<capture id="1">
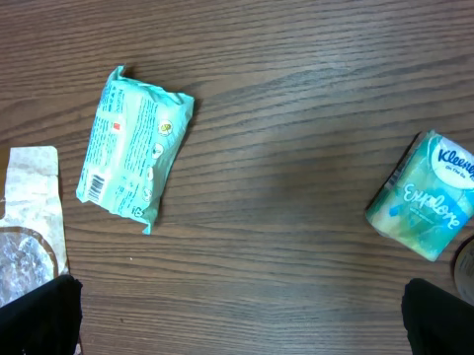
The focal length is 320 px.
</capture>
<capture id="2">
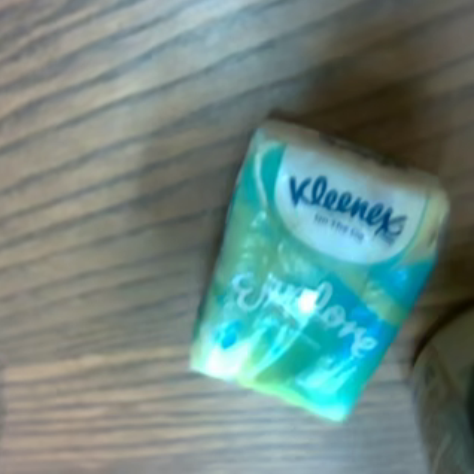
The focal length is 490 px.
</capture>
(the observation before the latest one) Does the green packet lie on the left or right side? left
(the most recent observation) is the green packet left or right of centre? right
